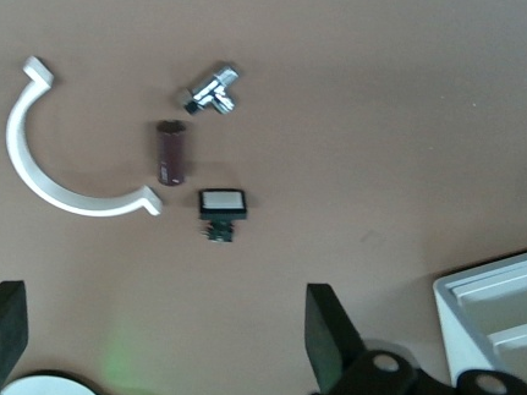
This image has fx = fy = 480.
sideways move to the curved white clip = left: 14.4 centimetres
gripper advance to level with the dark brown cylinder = 29.6 centimetres
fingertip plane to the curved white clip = 32.4 centimetres
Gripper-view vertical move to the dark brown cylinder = up
